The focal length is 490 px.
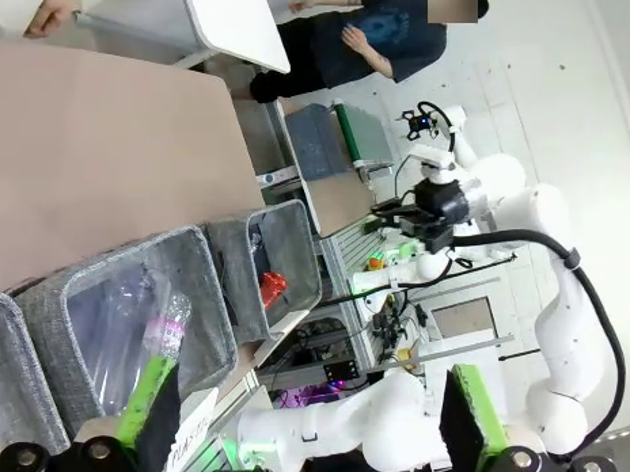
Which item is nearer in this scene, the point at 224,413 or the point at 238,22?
the point at 224,413

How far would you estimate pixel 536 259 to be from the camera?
3.568 metres

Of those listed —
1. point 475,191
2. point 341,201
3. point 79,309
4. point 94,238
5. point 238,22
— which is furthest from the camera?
point 341,201

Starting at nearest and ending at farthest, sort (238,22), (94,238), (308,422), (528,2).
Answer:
(94,238) < (308,422) < (238,22) < (528,2)

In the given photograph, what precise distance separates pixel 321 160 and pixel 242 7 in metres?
0.718

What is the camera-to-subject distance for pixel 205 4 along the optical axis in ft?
3.714

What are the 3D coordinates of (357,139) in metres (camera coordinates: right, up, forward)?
(0.190, 0.424, 2.126)

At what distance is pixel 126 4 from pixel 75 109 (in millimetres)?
1754

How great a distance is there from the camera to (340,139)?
2105mm

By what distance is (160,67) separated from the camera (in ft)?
2.837

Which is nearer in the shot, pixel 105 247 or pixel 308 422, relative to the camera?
pixel 105 247

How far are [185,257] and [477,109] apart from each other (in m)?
3.319

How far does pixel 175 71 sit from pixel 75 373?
26.51 inches

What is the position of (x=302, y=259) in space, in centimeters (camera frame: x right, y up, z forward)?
(-2.7, -5.1, 105.7)

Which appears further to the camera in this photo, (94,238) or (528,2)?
(528,2)

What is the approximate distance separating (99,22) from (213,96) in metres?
1.483

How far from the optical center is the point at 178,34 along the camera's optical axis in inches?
97.68

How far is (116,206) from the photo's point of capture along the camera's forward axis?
26.03 inches

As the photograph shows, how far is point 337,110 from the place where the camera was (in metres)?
2.091

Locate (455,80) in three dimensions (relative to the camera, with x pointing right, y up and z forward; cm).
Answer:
(107.3, 117.4, 351.4)

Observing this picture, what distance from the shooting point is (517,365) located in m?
3.719

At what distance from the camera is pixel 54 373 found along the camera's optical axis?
17.14 inches

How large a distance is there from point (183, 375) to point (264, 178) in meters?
1.413
